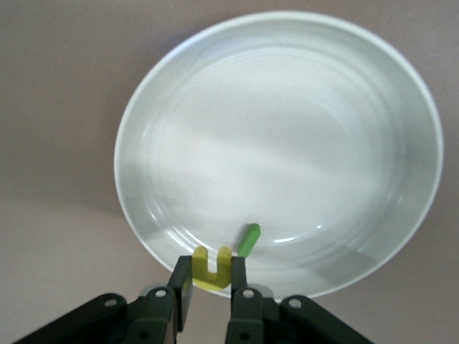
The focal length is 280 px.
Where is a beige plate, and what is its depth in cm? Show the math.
Location: (287, 128)
Edges: (125, 110), (435, 193)
Size in the image = √((435 - 125)² + (193 - 110)²) = 321 px
Real size ≈ 18.8 cm
Depth = focal length · real size / size in the image = 280 · 18.8 / 321 = 16.4 cm
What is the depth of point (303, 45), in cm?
14.9
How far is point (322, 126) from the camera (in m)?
0.176
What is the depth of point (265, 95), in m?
0.169
